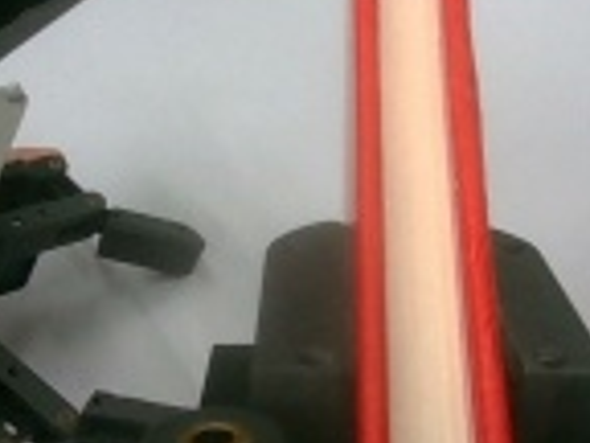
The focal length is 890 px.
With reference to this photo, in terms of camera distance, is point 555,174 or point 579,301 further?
point 555,174

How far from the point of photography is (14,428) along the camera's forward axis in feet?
0.94

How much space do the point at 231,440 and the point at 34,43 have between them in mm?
452

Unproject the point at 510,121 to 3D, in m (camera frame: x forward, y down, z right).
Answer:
(0.365, -0.041, 0.088)

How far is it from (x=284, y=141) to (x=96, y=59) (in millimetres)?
128

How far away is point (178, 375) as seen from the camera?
0.35 meters

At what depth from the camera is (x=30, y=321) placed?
38.7 cm

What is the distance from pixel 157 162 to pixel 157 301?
73 millimetres

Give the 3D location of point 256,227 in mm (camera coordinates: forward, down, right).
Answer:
(376, 3, -16)

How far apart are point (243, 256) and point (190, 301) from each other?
2.9 cm

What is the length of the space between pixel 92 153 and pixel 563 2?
0.745 feet

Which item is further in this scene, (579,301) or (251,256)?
(251,256)

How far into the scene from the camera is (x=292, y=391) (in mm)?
76

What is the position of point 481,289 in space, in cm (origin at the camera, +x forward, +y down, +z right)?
(7.9, 0.6, 1.7)

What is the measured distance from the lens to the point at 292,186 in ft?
1.25

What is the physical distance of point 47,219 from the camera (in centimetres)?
33.7

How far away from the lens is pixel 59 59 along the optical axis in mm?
472

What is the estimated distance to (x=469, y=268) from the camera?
3.15 inches

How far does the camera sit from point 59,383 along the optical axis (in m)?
0.37

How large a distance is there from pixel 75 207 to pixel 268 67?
12.4cm
